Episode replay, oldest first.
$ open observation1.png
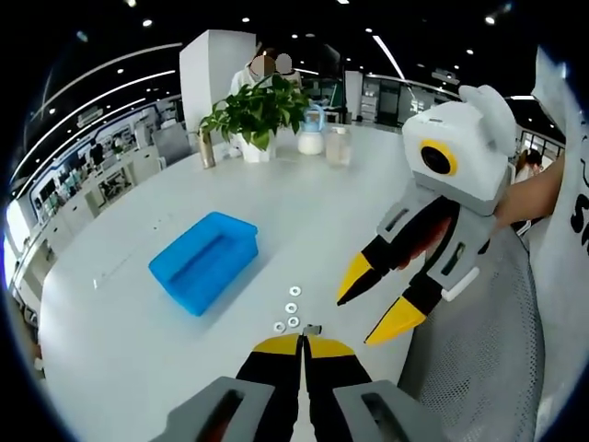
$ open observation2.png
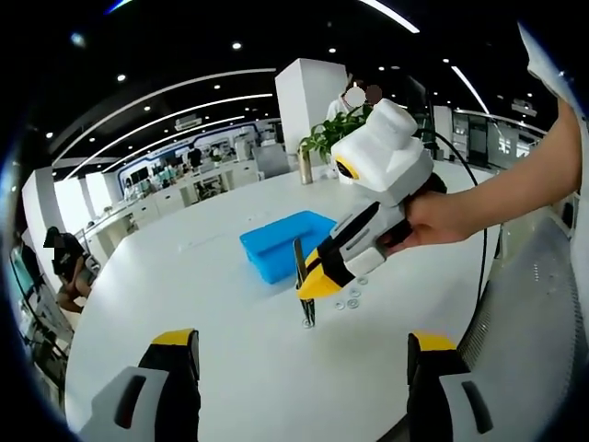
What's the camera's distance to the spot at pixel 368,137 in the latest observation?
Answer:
129 mm
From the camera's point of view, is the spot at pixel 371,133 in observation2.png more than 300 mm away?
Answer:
no
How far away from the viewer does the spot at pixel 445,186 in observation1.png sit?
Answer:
103 mm
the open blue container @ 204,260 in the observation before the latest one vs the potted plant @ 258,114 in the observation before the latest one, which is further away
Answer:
the potted plant
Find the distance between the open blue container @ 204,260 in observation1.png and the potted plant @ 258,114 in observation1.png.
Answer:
431 mm
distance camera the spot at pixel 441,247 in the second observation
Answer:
327 mm
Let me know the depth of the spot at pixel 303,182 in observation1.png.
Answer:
542 mm
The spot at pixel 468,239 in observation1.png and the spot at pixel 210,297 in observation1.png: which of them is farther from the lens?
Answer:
the spot at pixel 210,297 in observation1.png
